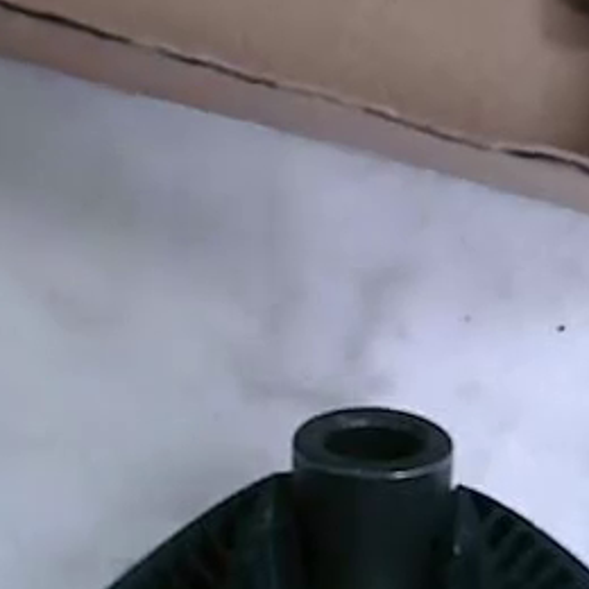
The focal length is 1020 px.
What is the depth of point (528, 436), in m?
0.157
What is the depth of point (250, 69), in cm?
15.3
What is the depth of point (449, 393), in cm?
15.7
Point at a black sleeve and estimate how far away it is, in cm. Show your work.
Position in the image: (370, 581)
Edges: (281, 563), (447, 580)
Apparent size = sqrt((447 - 281)^2 + (580 - 563)^2) = 167 px
Real size ≈ 2.1 cm
Distance = focal length * real size / apparent size = 1020 * 2.1 / 167 = 12.8 cm
